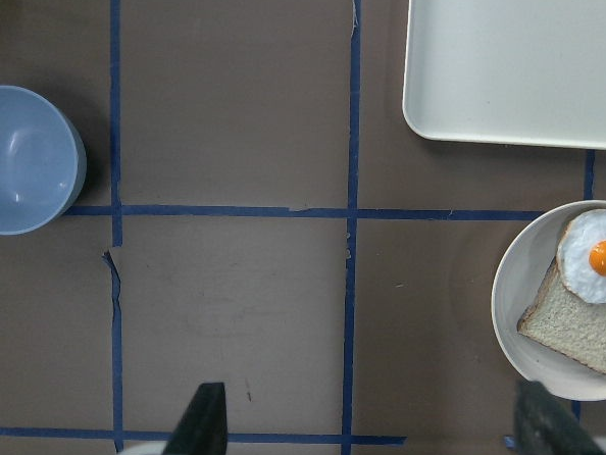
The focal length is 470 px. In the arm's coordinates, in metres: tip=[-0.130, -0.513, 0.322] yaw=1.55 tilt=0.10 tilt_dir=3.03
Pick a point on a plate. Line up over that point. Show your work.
Plate: pixel (567, 380)
Spot straight below the gripper: (341, 274)
Error right in the picture ≈ 0.226 m
Error up in the picture ≈ -0.109 m
Picture right, in the arm's axes = (cos(yaw), sin(yaw)) = (cos(1.55), sin(1.55)) = (0.021, 1.000)
Picture up, in the arm's axes = (-sin(yaw), cos(yaw)) = (-1.000, 0.021)
Move = error right * picture right + error up * picture up = 0.226 * (0.021, 1.000) + (-0.109) * (-1.000, 0.021) = (0.114, 0.224) m
Goal = tip + move = (-0.130, -0.513) + (0.114, 0.224) = (-0.016, -0.289) m
Distance to move = sqrt(0.114^2 + 0.224^2) = 0.251 m
Lined up before moving (within 0.02 m)? 0.251 >= 0.02, so no
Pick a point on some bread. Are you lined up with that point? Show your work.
Bread: pixel (593, 334)
Spot straight below the gripper: (341, 274)
Error right in the picture ≈ 0.248 m
Error up in the picture ≈ -0.062 m
Picture right, in the arm's axes = (cos(yaw), sin(yaw)) = (cos(1.55), sin(1.55)) = (0.021, 1.000)
Picture up, in the arm's axes = (-sin(yaw), cos(yaw)) = (-1.000, 0.021)
Move = error right * picture right + error up * picture up = 0.248 * (0.021, 1.000) + (-0.062) * (-1.000, 0.021) = (0.067, 0.247) m
Goal = tip + move = (-0.130, -0.513) + (0.067, 0.247) = (-0.063, -0.266) m
Distance to move = sqrt(0.067^2 + 0.247^2) = 0.256 m
Lined up (within 0.02 m)? 0.256 >= 0.02, so no
